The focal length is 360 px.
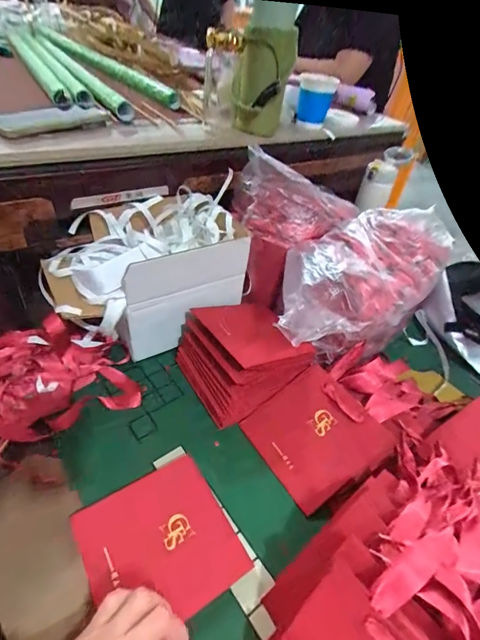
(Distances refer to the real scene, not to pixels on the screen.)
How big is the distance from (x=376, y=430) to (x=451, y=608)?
0.187 metres

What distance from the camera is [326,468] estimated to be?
0.431 meters

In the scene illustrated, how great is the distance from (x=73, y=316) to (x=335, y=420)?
35.7 centimetres

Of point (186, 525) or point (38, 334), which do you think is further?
point (38, 334)

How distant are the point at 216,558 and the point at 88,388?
275 millimetres

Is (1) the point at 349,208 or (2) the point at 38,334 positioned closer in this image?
(2) the point at 38,334

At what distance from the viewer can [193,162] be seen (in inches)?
22.63

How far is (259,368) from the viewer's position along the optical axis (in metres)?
0.445

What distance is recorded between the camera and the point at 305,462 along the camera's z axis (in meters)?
0.442

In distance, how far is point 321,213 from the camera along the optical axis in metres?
0.555

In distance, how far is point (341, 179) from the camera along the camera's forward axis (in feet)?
2.545

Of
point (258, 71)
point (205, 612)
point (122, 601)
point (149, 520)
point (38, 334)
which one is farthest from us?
point (258, 71)

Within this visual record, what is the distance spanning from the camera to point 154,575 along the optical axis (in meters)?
0.349

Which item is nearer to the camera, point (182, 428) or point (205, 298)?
point (182, 428)

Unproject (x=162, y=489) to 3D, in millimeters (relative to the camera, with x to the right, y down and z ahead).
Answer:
(-86, 189, 397)

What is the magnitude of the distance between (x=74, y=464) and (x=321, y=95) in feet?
2.335

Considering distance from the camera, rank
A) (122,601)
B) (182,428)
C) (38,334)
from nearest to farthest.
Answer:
(122,601) < (182,428) < (38,334)

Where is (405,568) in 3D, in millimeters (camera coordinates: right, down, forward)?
(132, 198, 283)

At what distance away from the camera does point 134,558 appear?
0.357 meters

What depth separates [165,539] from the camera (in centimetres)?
36.8

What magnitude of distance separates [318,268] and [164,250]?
0.218 metres

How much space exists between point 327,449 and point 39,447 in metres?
0.353

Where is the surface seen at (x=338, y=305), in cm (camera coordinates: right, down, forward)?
(12.1, -1.8, 43.7)
